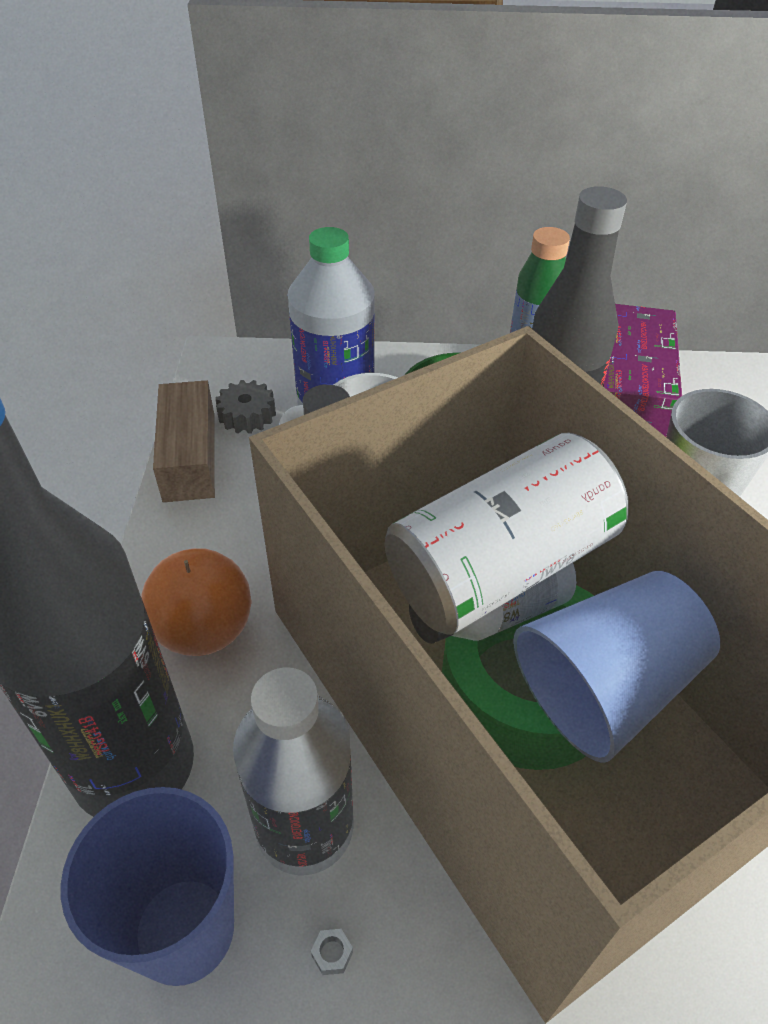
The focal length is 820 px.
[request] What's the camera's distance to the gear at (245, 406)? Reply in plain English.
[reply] Close to 0.708 metres.
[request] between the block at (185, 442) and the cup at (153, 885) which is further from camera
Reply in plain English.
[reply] The block sits farther back.
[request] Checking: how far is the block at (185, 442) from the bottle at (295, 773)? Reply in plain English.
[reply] roughly 0.337 metres
